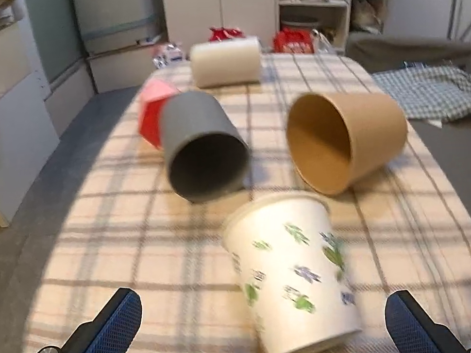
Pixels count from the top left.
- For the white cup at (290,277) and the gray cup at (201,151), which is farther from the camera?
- The gray cup is further away.
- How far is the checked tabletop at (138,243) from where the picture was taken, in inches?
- That's 9.1 in.
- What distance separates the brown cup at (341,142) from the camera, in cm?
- Its depth is about 30.3 cm.
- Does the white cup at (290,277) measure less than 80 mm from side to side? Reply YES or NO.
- YES
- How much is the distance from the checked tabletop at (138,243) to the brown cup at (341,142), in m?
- 0.222 m or so.
